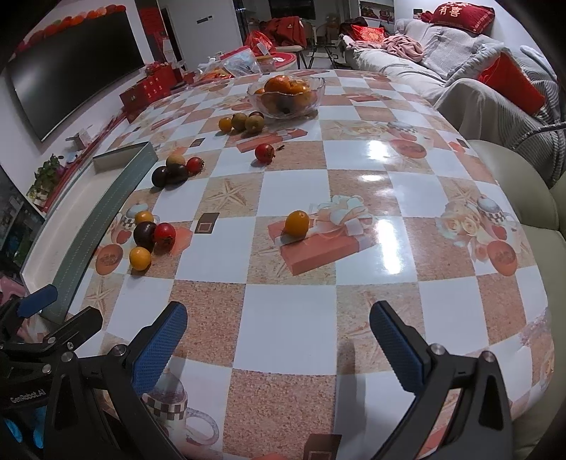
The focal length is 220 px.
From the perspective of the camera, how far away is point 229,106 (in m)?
0.368

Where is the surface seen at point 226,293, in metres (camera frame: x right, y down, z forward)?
(-0.039, 0.039, 0.158)

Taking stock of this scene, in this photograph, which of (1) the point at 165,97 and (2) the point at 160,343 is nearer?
(2) the point at 160,343

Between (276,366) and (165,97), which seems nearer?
(276,366)

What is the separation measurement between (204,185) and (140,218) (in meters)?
0.081

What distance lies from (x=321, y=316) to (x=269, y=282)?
0.045 metres

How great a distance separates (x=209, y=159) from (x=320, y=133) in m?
0.151

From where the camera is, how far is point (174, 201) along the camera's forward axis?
0.225m

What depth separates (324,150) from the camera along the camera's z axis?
9.30 inches

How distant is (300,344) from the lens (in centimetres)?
13.0

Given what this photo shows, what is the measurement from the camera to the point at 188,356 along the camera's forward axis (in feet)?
0.431

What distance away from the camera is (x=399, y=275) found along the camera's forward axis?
0.477ft

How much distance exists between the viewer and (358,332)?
12.9 centimetres

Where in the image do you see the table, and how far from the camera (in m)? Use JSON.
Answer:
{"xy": [289, 318], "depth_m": 0.142}

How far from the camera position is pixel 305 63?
2.131 meters

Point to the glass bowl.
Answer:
(286, 97)

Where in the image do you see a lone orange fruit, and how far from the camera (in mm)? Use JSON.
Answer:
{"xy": [296, 222], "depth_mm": 166}

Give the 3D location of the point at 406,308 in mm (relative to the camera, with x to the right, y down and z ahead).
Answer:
(92, 47, 131)

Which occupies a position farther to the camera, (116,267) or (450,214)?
(116,267)

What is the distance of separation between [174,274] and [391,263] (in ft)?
0.590
